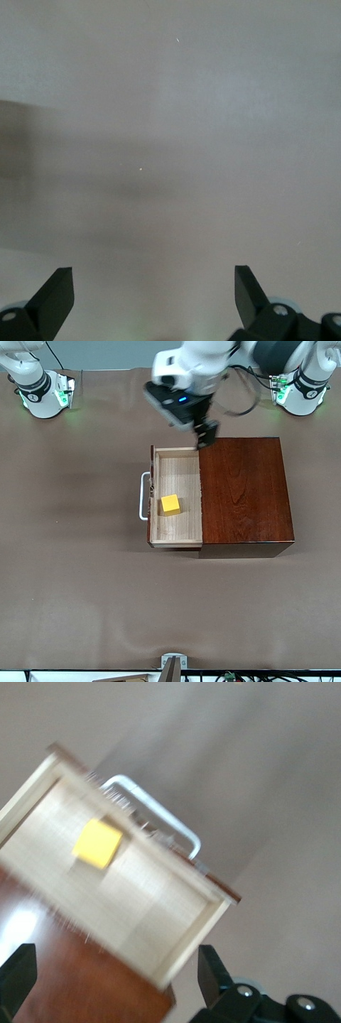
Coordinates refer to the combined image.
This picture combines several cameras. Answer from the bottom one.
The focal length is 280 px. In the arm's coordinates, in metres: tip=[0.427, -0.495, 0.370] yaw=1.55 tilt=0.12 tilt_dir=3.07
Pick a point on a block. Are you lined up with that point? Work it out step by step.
Block: at (98, 844)
Going straight down, the gripper lands at: (127, 901)
Offset right in the image: about -0.042 m
Offset up in the image: about 0.088 m
Image right, in the arm's axes = (cos(yaw), sin(yaw)) = (cos(1.55), sin(1.55)) = (0.021, 1.000)
Image up, in the arm's axes = (-sin(yaw), cos(yaw)) = (-1.000, 0.021)
Move = offset right * image right + offset up * image up = -0.042 * (0.021, 1.000) + 0.088 * (-1.000, 0.021) = (-0.089, -0.040) m
Target = tip + move = (0.427, -0.495) + (-0.089, -0.040) = (0.338, -0.535) m
Distance to move = sqrt((-0.089)^2 + (-0.040)^2) = 0.098 m
Lined up (within 0.02 m)? 0.098 >= 0.02, so no
